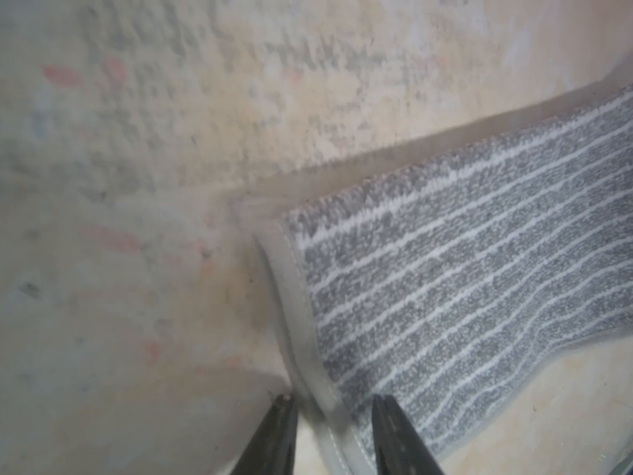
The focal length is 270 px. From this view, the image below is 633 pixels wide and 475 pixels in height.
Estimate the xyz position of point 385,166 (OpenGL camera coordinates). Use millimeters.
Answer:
(25, 24, -96)

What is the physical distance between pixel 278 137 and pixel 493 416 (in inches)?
6.69

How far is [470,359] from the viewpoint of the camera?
11.9 centimetres

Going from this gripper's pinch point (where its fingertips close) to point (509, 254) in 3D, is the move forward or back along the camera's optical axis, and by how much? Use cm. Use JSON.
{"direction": "forward", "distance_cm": 2.5}

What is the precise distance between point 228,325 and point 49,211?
1.95 inches

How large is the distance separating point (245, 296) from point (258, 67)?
2.45 inches

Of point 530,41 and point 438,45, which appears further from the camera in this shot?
point 530,41

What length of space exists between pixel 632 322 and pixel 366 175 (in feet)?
0.75

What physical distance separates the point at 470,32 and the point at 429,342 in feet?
0.38

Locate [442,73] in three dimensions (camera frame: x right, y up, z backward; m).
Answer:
(0.048, 0.059, -0.103)

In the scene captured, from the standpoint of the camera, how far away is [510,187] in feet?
0.36

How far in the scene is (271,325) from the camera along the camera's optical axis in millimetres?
86

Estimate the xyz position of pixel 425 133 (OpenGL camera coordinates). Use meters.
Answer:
(0.042, 0.037, -0.102)

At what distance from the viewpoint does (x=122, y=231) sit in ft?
0.22

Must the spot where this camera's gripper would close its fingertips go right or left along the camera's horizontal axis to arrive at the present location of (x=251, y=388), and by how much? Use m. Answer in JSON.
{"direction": "left", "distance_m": 0.024}

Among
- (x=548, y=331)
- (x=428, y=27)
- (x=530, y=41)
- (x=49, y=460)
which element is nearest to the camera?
(x=49, y=460)

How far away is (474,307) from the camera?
0.11 m

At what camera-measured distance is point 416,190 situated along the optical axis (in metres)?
0.09

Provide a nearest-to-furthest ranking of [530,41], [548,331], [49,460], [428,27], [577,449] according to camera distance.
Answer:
[49,460] < [428,27] < [530,41] < [548,331] < [577,449]

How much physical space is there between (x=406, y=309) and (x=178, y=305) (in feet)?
0.25

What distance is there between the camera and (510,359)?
136mm

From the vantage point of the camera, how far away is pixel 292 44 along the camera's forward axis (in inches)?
3.14

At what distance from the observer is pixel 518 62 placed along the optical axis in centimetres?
11.9

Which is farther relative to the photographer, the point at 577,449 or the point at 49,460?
the point at 577,449

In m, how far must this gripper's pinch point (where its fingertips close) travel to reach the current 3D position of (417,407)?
0.04

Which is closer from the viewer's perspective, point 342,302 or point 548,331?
point 342,302

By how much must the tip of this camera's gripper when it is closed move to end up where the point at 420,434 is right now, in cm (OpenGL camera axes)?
(4.2, -2.5, -1.7)
